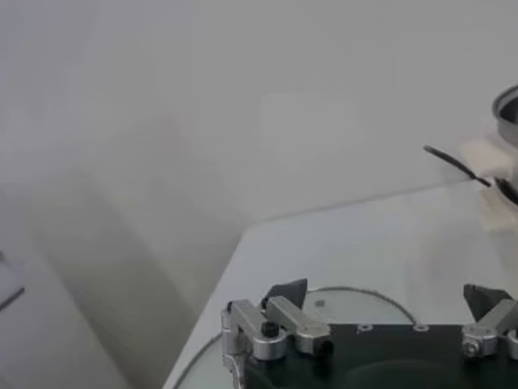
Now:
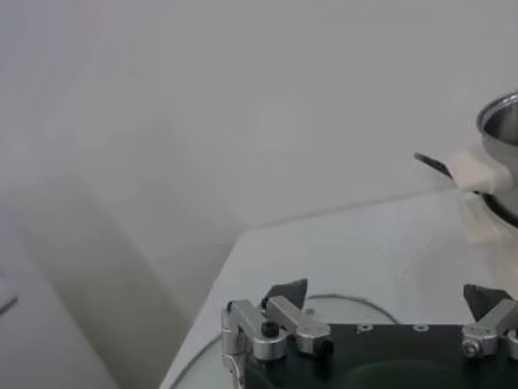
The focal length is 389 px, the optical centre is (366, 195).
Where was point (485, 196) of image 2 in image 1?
[501, 184]
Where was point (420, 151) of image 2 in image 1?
[430, 144]
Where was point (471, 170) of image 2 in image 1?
[487, 156]
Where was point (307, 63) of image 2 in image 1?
[317, 55]
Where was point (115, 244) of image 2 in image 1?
[124, 237]
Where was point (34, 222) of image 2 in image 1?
[44, 214]
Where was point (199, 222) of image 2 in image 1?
[207, 215]
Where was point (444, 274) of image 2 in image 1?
[455, 266]
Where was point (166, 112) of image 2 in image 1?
[175, 104]
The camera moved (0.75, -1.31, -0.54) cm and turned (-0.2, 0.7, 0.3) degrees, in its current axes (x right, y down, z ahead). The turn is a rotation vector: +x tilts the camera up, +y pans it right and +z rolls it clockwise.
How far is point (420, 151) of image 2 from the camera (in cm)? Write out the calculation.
In image 1: (430, 144)
Lens distortion: small
With the camera's turn undone = (430, 144) rotated by (0.2, -0.7, -0.3) degrees = (425, 142)
Shift in y = 142 - 151 = -9 px, too small to triangulate
Depth by eye ≈ 72.6 cm
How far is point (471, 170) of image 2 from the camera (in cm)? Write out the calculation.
In image 1: (487, 156)
Lens distortion: small
With the camera's turn undone = (487, 156) rotated by (0.2, -0.7, -0.3) degrees = (482, 154)
Shift in y = 154 - 170 = -16 px
Pixels from centre = 154 - 195 = -41 px
Depth = (focal length · move down - pixels from centre · move ahead) / shift = (389 · (-1.31) - (-41) · (-0.54)) / (-16) = (-509.59 - 22.14) / (-16) = -531.73 / (-16) = 33.2 cm
